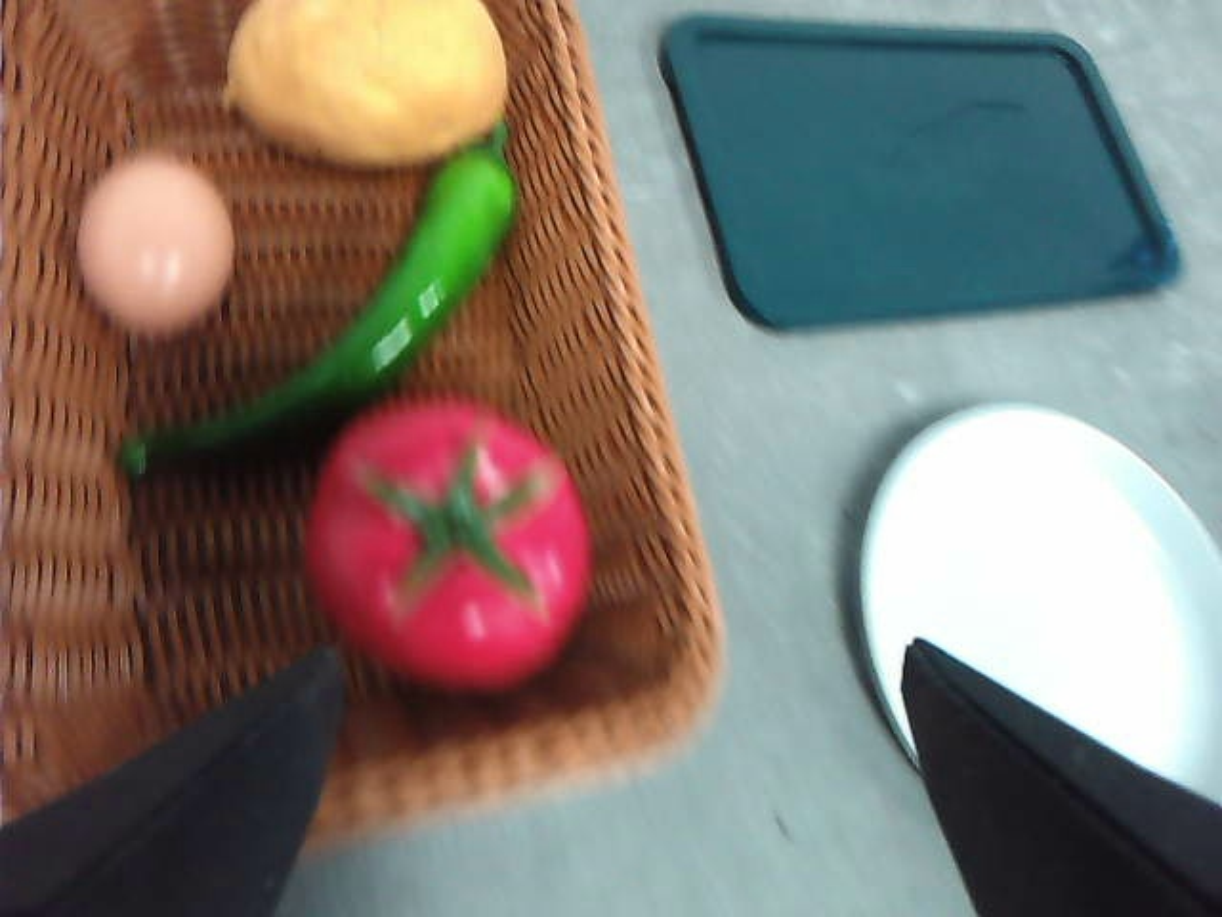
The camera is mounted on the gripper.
Please work out how wide the tomato @ 447,533 is.
about 0.077 meters
Guess how far the basket @ 155,597 is from the lens.
about 0.266 meters
What is the true 3D distance from the tomato @ 447,533 to the long green pepper @ 468,211?
about 0.132 meters
